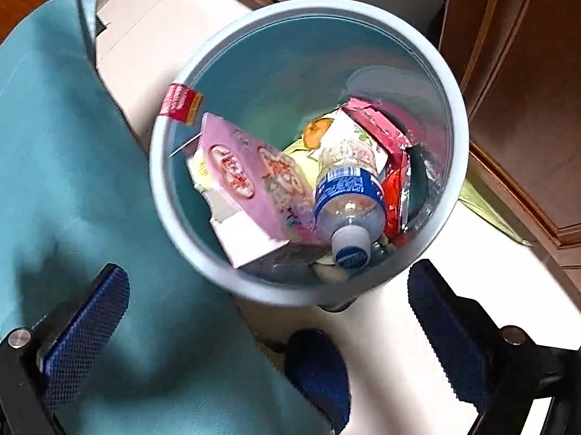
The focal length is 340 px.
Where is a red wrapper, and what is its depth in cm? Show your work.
Location: (179, 102)
Opposite edges: (174, 120), (187, 86)
Size in the image = √((187 − 174)² + (120 − 86)²) = 36 px
True size ≈ 3.1 cm
Depth = focal length × true size ÷ size in the image = 340 × 3.1 ÷ 36 = 29.3 cm
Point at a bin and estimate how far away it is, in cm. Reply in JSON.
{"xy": [451, 80], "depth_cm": 20.0}
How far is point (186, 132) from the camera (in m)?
0.28
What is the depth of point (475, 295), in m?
0.52
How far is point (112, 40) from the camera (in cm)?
99.8
